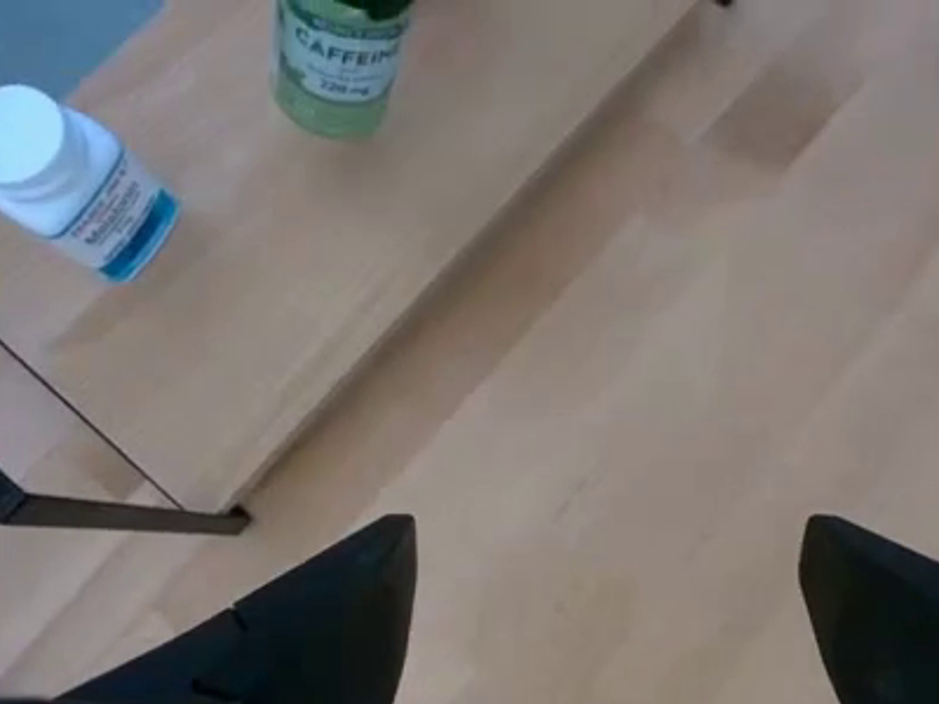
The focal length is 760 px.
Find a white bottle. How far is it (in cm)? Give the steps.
Location: (69, 186)
Edge pixels: (30, 228), (97, 123)
Size in pixels = √((97 - 30)² + (228 - 123)²) = 125 px
True size ≈ 4.8 cm
Distance = focal length × true size / size in pixels = 760 × 4.8 / 125 = 29.2 cm
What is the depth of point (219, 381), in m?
0.346
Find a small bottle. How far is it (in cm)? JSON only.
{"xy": [339, 36], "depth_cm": 28.5}
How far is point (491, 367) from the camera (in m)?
0.400
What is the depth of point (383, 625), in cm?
9.1
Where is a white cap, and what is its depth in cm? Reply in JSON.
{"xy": [10, 132], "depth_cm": 27.6}
